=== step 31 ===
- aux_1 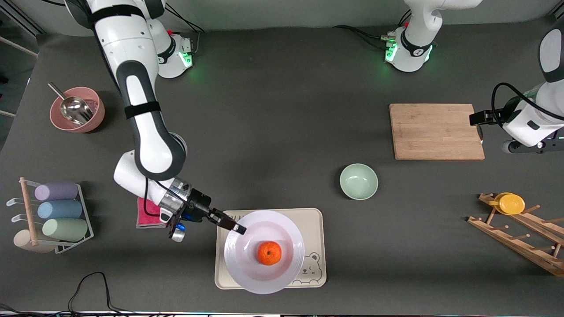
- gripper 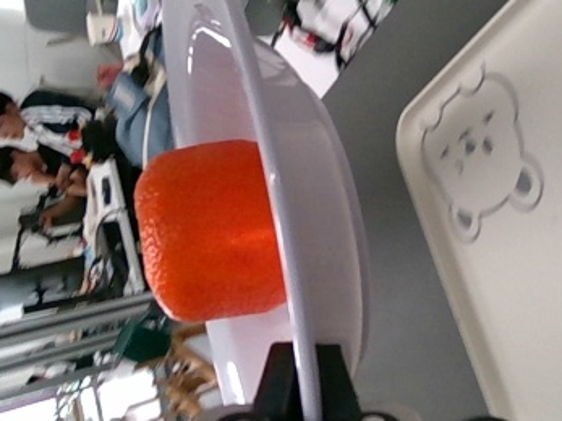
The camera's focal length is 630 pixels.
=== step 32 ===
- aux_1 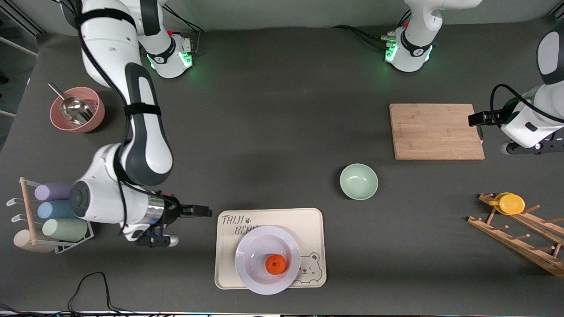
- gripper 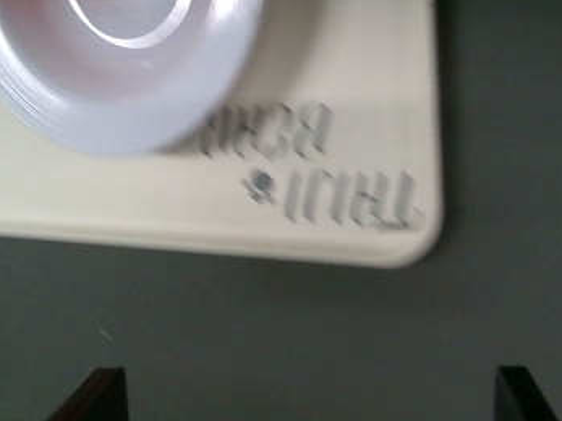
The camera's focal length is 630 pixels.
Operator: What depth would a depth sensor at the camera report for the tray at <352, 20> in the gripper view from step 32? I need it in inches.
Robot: About 12.6 inches.
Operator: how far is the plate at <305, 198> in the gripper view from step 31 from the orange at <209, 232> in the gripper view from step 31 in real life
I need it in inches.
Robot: About 2.3 inches.
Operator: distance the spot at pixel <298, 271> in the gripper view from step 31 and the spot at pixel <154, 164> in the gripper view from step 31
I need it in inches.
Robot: About 3.8 inches.
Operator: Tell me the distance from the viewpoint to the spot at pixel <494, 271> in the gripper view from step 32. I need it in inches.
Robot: About 12.7 inches.
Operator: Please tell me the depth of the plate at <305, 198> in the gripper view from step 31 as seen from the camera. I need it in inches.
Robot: About 5.9 inches.
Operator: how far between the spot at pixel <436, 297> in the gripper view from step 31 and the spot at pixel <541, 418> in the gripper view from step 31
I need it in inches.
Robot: About 4.8 inches.
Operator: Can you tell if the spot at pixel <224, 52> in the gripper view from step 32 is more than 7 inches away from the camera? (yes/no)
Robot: Yes.
